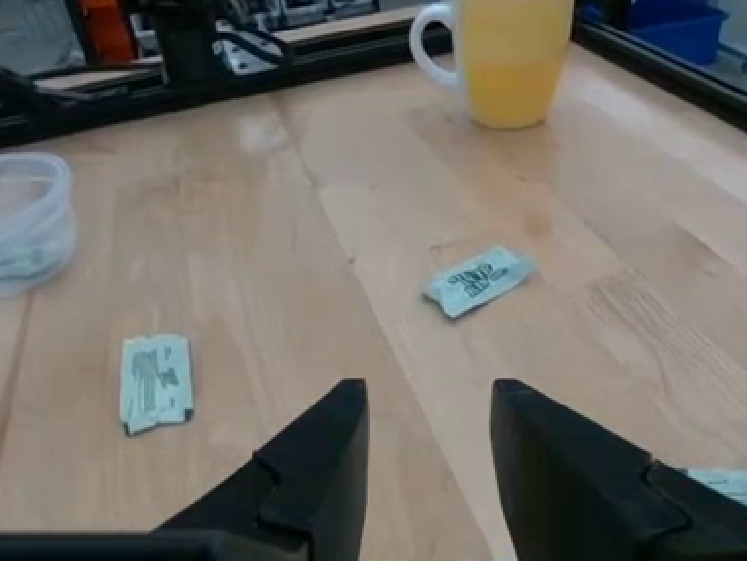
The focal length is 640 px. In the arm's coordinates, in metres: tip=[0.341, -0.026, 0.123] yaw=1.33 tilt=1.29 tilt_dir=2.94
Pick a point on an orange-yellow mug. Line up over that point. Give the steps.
Orange-yellow mug: pixel (514, 40)
Spot straight below the gripper: below the picture
Offset right in the picture ≈ 0.083 m
Offset up in the picture ≈ 0.370 m
Picture right, in the arm's axes = (cos(yaw), sin(yaw)) = (cos(1.33), sin(1.33)) = (0.238, 0.971)
Picture up, in the arm's axes = (-sin(yaw), cos(yaw)) = (-0.971, 0.238)
Move = offset right × picture right + offset up × picture up = 0.083 × (0.238, 0.971) + 0.370 × (-0.971, 0.238) = (-0.340, 0.169) m
Goal = tip + move = (0.341, -0.026) + (-0.340, 0.169) = (0.001, 0.143) m
Length of the move = √((-0.340)² + 0.169²) = 0.380 m
Lined up before the move (within 0.02 m)? 0.380 ≥ 0.02, so no
